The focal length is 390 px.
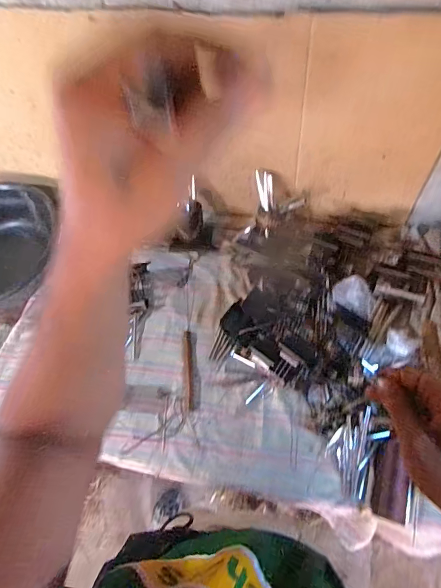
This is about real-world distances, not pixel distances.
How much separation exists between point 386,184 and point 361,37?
1.234 feet

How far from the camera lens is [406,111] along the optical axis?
0.825m

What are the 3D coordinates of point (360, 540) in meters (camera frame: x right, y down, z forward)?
(0.296, 0.524, 0.826)

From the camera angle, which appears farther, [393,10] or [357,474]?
[357,474]

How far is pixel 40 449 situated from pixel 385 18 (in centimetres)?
84.9

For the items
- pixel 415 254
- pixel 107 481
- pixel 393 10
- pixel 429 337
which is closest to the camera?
pixel 393 10

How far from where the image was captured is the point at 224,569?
1.027 ft

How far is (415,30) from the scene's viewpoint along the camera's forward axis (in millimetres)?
705

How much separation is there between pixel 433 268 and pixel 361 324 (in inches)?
10.54

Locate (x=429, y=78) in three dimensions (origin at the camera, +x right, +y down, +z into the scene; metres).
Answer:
(0.409, -0.423, 0.763)

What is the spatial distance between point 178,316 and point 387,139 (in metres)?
0.674

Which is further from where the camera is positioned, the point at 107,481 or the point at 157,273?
the point at 107,481

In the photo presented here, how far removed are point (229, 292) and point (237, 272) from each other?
0.233 feet

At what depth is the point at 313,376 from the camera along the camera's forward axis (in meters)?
0.945

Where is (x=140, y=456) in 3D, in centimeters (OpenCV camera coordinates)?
(-19.0, 38.5, 92.4)

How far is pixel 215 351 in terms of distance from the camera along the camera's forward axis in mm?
1016

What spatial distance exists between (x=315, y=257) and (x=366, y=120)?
36.1 centimetres

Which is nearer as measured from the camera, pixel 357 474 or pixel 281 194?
pixel 357 474

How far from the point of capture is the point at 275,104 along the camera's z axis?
2.828 ft

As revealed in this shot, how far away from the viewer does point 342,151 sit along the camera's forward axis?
0.943m

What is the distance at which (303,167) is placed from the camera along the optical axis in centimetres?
100.4

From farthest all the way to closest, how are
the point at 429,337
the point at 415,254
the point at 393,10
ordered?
the point at 415,254
the point at 429,337
the point at 393,10

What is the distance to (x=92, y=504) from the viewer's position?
4.377ft
